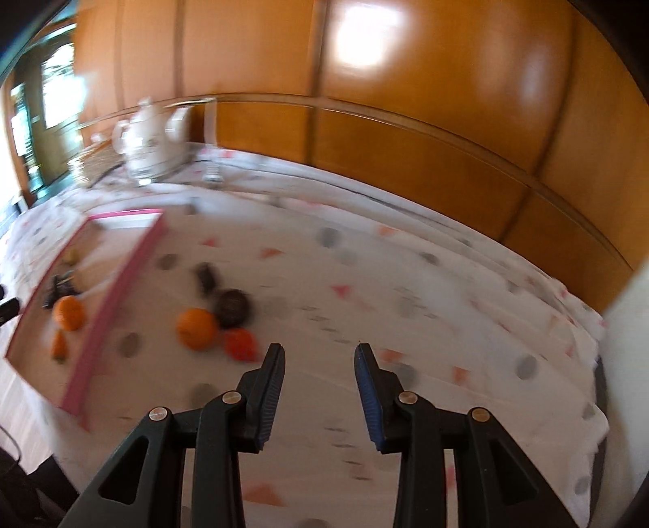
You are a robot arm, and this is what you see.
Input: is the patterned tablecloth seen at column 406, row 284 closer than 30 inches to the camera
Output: yes
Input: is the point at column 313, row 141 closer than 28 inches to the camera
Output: yes
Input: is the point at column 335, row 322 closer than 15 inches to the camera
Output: yes
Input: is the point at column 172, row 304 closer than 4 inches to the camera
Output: no
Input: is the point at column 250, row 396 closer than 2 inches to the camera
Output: no
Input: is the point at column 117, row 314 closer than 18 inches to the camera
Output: yes
